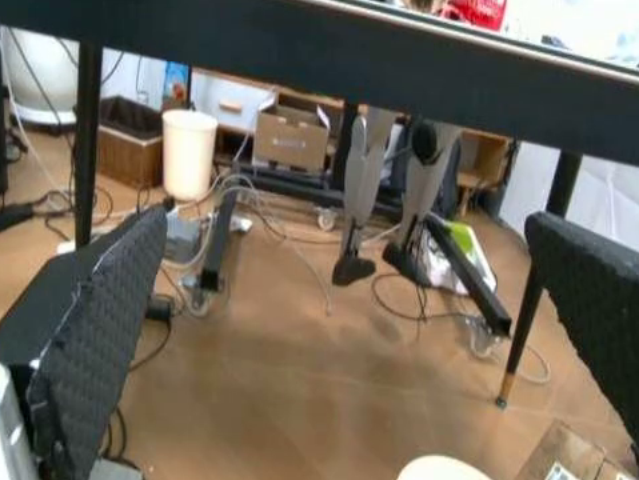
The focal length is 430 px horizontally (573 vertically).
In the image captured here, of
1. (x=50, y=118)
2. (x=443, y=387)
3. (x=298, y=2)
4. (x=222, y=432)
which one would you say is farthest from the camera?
(x=50, y=118)

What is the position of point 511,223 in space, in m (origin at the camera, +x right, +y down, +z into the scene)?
(1.046, -0.070, 2.391)

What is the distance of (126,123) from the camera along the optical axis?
6.931 feet

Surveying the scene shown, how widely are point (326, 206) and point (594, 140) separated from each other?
1723 mm

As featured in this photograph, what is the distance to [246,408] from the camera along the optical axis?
111.8cm

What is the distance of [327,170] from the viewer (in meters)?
2.359

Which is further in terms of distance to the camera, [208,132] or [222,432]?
[208,132]

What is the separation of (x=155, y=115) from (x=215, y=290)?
113.2cm

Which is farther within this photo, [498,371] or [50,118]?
[50,118]

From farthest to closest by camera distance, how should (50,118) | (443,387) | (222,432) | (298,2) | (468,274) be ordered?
(50,118) → (468,274) → (443,387) → (222,432) → (298,2)

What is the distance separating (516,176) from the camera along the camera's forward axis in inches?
94.01

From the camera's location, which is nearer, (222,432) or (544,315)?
(222,432)

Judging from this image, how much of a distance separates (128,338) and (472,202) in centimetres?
293.6

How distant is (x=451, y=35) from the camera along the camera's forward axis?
25.4 cm

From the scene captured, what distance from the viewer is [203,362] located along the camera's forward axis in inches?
47.66

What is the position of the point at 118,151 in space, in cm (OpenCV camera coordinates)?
(-90.6, -29.9, 190.0)

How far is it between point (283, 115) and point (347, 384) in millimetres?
1239

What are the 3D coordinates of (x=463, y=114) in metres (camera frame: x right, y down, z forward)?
(0.094, -0.061, 0.282)

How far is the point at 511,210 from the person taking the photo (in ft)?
7.903

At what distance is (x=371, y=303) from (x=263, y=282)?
0.409m

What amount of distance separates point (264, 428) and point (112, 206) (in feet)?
3.569

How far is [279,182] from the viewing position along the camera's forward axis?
2043mm

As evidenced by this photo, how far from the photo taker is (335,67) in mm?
265
